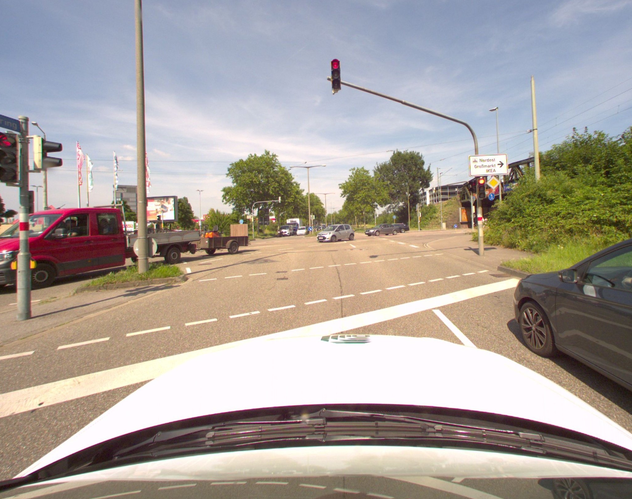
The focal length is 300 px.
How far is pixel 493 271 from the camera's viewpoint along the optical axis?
8.44m

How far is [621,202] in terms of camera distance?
1005cm

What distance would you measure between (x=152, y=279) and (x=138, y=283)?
327 mm

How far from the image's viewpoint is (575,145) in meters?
17.8

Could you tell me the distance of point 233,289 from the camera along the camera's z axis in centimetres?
735

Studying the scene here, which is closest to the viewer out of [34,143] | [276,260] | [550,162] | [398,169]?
[34,143]

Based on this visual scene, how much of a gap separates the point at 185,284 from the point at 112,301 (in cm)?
179

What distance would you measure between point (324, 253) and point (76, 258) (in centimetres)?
925

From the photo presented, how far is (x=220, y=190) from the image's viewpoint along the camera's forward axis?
4631cm

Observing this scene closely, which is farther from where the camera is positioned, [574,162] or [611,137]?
[574,162]

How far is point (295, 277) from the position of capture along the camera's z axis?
8709 mm

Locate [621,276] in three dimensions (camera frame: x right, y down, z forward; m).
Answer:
(2.93, 0.27, 2.67)

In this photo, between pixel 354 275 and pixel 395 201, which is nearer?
pixel 354 275

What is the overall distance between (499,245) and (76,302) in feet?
55.2

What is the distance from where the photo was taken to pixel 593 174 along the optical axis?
16045mm

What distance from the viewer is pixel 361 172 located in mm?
58624

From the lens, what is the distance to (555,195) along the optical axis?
14.1 metres

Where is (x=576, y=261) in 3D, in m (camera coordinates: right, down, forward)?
(2.53, 0.12, 2.73)

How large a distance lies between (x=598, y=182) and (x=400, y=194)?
47.6 metres

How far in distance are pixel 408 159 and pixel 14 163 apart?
62.5 meters

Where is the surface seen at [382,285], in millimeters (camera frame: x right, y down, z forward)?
(1603, 834, 7141)

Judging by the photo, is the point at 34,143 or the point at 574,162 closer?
the point at 34,143

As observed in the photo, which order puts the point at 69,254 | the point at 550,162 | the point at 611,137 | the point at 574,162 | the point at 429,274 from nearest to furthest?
the point at 429,274, the point at 69,254, the point at 611,137, the point at 574,162, the point at 550,162
